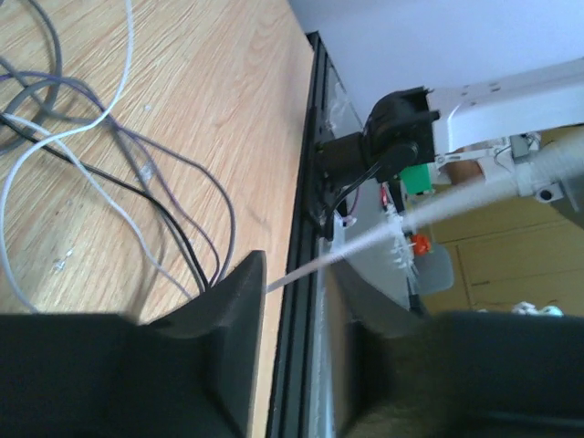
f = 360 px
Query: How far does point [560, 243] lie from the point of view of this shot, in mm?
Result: 2432 millimeters
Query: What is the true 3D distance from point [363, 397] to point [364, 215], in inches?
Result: 22.8 inches
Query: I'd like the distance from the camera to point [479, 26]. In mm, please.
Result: 604 millimeters
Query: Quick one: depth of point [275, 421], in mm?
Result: 271 millimeters
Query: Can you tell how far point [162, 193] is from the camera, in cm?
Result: 22.5 centimeters
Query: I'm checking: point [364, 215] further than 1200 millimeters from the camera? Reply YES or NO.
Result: NO
